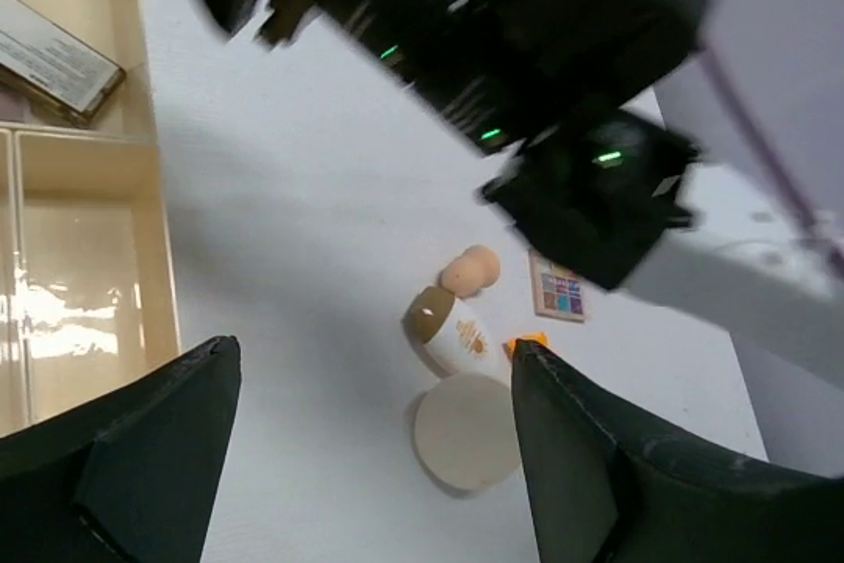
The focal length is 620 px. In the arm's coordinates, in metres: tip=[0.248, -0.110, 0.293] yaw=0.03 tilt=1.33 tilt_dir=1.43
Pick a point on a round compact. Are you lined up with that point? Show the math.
Round compact: at (463, 427)
Going straight down, the gripper lands at: (118, 456)
Offset right in the image ≈ 0.235 m
Offset up in the image ≈ 0.034 m
Image right, in the arm's axes = (cos(yaw), sin(yaw)) = (cos(0.03), sin(0.03)) = (1.000, 0.030)
Image up, in the arm's axes = (-sin(yaw), cos(yaw)) = (-0.030, 1.000)
Move = offset right × image right + offset up × image up = 0.235 × (1.000, 0.030) + 0.034 × (-0.030, 1.000) = (0.234, 0.041) m
Target = tip + move = (0.248, -0.110) + (0.234, 0.041) = (0.482, -0.069) m
Distance to move = √(0.234² + 0.041²) = 0.238 m
Lined up (within 0.02 m)? 0.238 ≥ 0.02, so no
